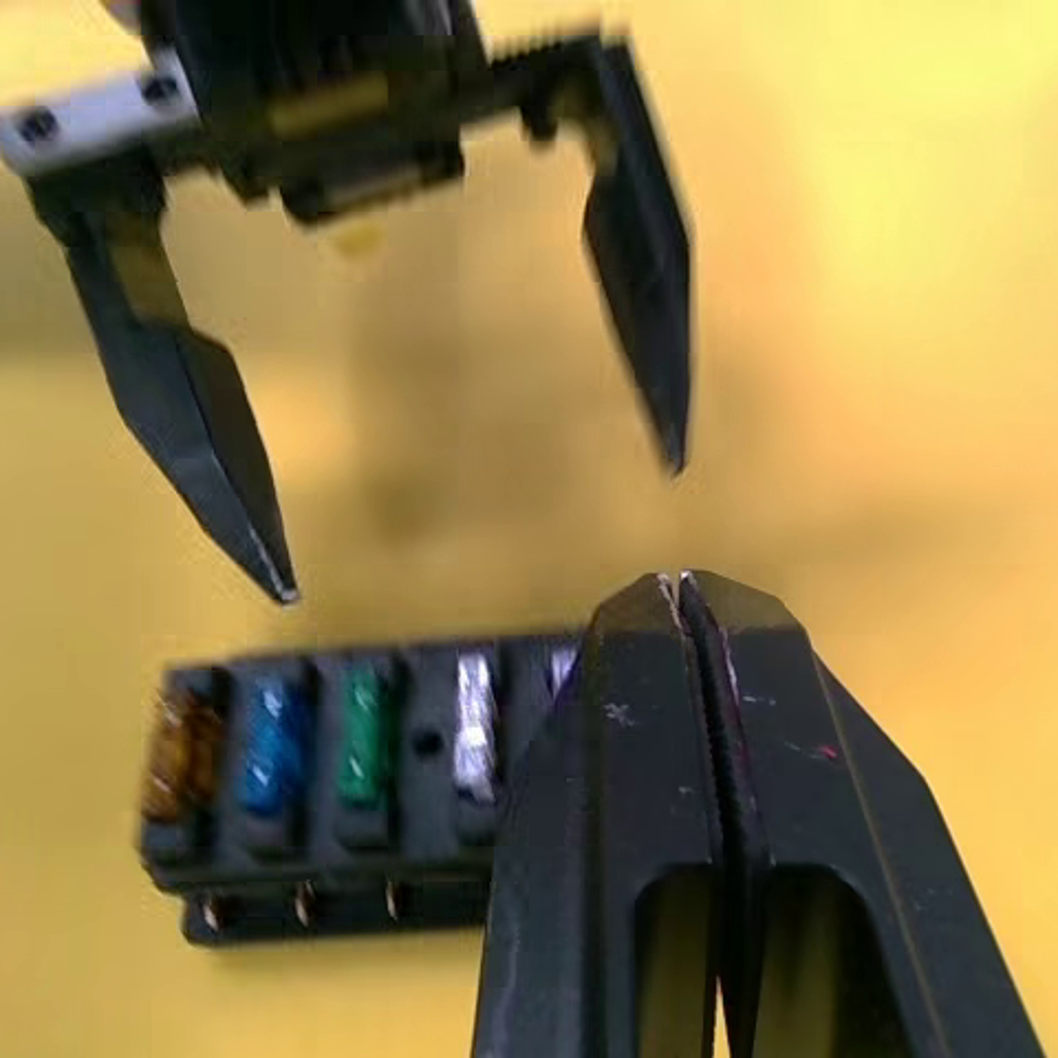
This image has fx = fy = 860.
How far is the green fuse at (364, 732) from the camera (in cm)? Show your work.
True size ≈ 2.2 cm
Endpoints: (364, 671), (364, 807)
Size in pixels = 807 - 671 = 136 px
Depth = focal length · true size / size in pixels = 860 · 2.2 / 136 = 13.9 cm
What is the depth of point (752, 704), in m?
0.069
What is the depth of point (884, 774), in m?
0.066
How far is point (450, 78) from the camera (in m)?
0.159
